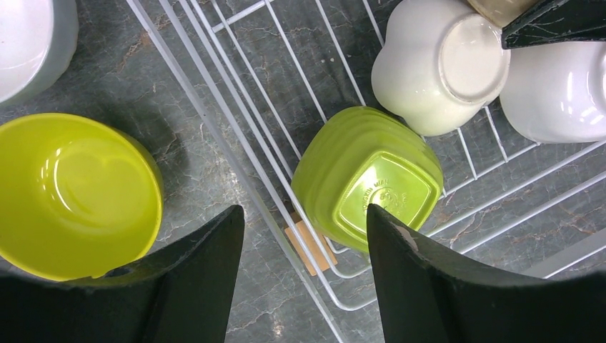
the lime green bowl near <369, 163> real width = 0.092 meters
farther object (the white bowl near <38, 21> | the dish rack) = the dish rack
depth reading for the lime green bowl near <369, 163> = 0.185 meters
